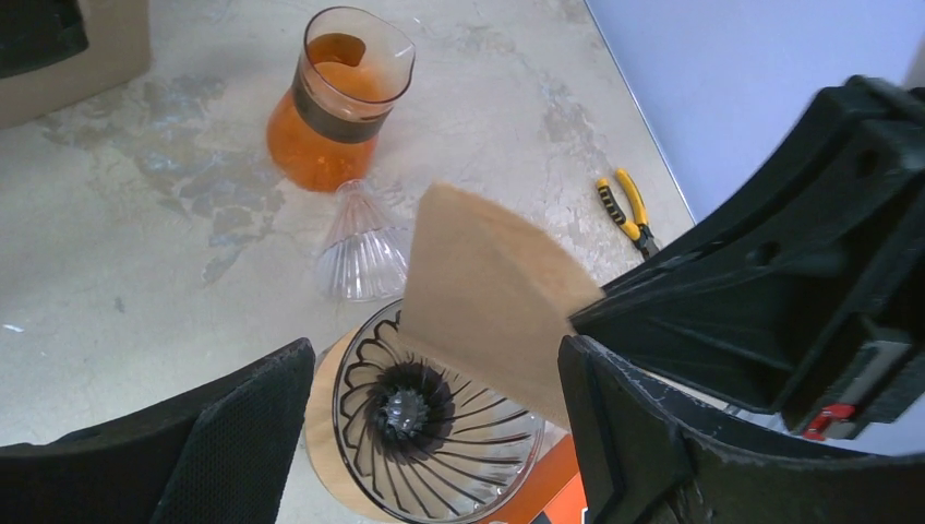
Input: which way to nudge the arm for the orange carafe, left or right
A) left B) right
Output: A
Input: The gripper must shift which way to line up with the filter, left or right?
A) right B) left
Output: A
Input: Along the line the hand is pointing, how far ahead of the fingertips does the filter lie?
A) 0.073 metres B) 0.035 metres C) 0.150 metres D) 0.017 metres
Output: B
